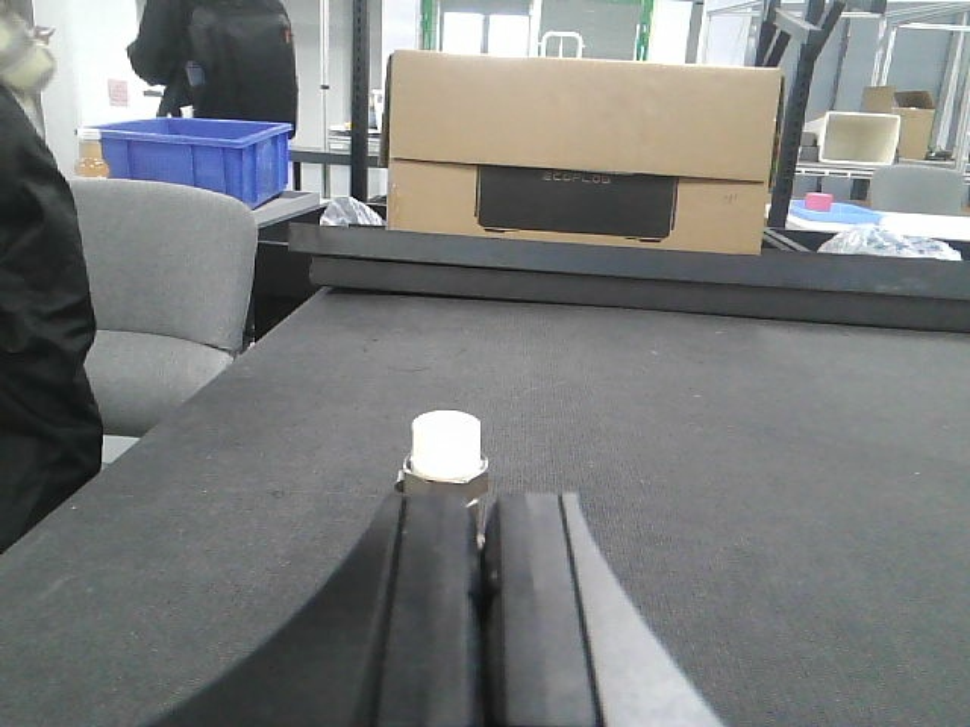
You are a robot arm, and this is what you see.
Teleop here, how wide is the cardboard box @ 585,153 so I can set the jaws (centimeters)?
roughly 21.1 cm

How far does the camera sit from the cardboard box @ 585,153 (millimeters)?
roughly 863 mm

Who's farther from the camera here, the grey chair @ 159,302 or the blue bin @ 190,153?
the blue bin

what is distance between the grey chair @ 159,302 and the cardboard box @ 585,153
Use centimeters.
roughly 60.3 cm

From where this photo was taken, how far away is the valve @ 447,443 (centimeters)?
roughly 38.5 cm

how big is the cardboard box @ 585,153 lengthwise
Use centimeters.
roughly 44.8 cm

